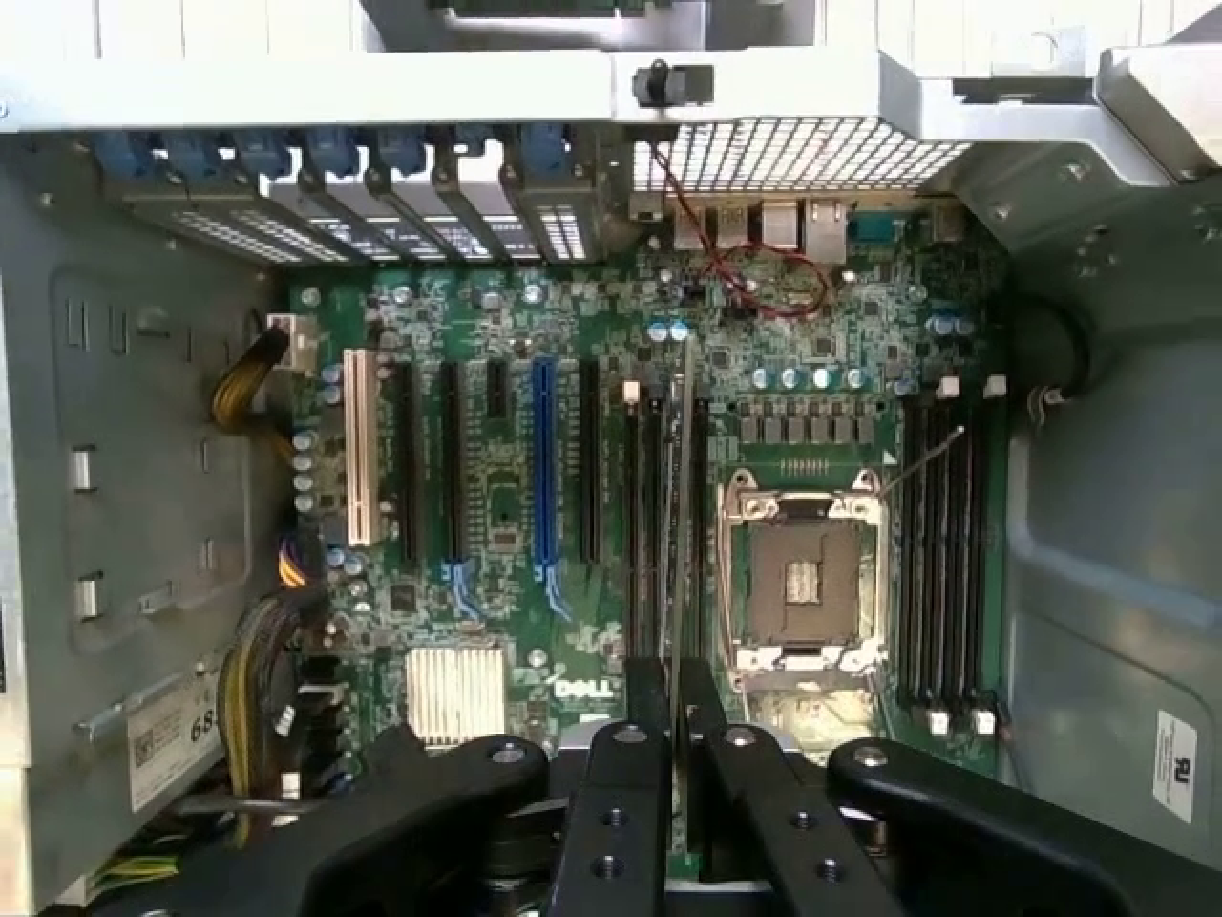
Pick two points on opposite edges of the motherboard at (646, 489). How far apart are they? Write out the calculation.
Physical size ≈ 31.5 cm
Edge pixels: (294, 489), (999, 489)
Size in the image = 999 - 294 = 705 px
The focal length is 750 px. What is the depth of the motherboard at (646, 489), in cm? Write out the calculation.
Depth = focal length * physical size / size in the image = 750 * 31.5 / 705 = 33.5 cm
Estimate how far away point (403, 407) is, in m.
0.331
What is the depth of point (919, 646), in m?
0.341
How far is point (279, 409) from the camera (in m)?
0.336
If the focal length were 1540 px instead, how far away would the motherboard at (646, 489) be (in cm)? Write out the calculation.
Depth = focal length * physical size / size in the image = 1540 * 31.5 / 705 = 68.8 cm
